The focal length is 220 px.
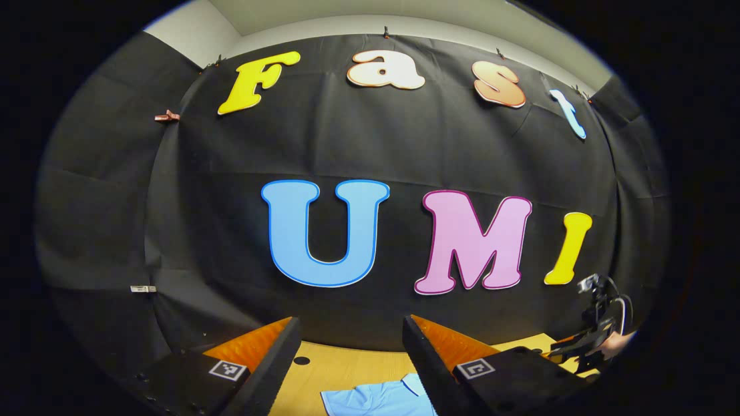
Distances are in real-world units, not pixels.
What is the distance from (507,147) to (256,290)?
875 millimetres

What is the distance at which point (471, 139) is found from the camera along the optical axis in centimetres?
50.7

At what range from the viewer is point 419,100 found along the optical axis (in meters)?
0.52

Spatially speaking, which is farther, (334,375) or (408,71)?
(408,71)

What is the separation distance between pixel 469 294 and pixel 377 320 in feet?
0.89

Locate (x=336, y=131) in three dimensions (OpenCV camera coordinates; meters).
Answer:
(-0.084, -0.228, 0.524)

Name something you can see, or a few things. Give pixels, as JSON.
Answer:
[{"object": "shirt", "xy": [385, 412]}]

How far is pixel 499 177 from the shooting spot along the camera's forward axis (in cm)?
50.0

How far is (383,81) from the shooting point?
20.76 inches

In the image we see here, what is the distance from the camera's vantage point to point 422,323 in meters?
0.12

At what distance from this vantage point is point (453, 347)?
83 millimetres

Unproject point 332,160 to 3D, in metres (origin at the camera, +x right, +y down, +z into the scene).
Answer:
(-0.093, -0.137, 0.521)

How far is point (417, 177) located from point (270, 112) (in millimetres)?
482

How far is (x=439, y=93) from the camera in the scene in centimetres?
51.7

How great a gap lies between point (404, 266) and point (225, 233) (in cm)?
52.8

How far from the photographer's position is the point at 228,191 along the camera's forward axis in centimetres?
53.4
